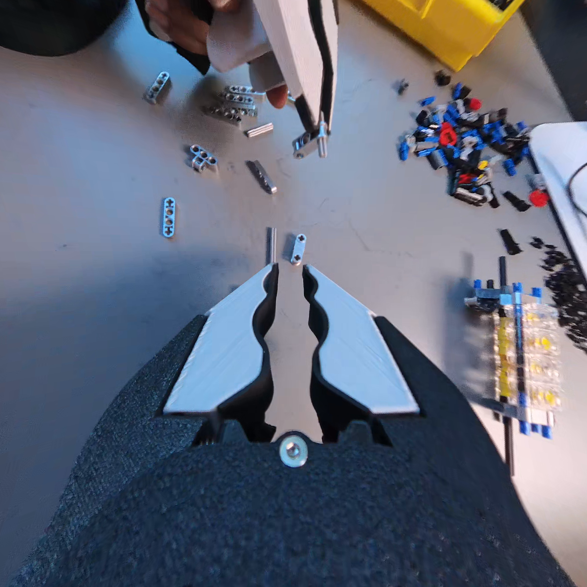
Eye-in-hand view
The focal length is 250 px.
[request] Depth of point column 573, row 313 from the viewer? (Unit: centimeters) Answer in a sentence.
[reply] The estimated depth of point column 573, row 313 from the camera is 20.8 centimeters.
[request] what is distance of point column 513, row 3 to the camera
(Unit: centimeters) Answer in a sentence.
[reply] Looking through the camera, point column 513, row 3 is about 19.8 centimeters away.
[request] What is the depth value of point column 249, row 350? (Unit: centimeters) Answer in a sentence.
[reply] In camera coordinates, point column 249, row 350 has a depth of 8.1 centimeters.
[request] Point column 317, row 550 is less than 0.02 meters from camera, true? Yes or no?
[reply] No.
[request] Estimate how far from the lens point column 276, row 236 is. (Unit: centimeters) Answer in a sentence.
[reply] Measured from the camera, point column 276, row 236 is 19.3 centimeters away.
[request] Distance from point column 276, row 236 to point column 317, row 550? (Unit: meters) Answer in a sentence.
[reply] Point column 317, row 550 and point column 276, row 236 sit about 0.177 meters from each other.
